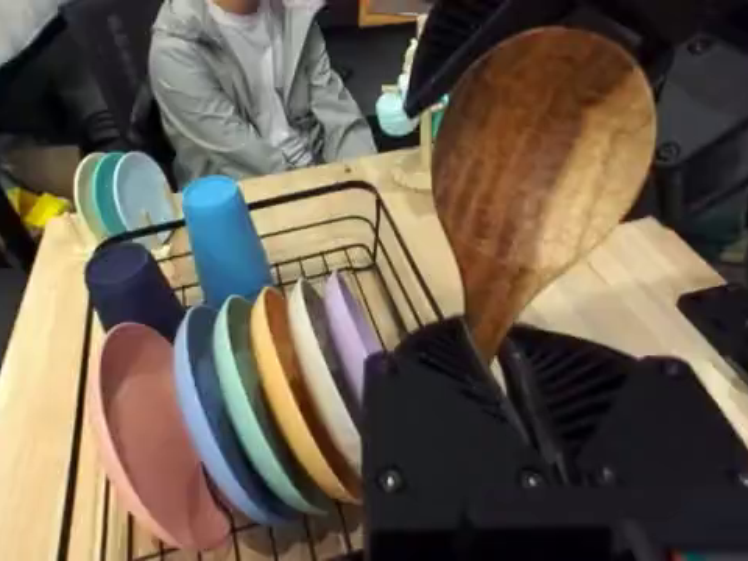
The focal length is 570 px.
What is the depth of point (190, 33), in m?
1.121
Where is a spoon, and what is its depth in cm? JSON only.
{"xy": [536, 156], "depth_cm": 17.3}
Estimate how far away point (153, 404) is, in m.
0.447
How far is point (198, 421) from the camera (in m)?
0.346
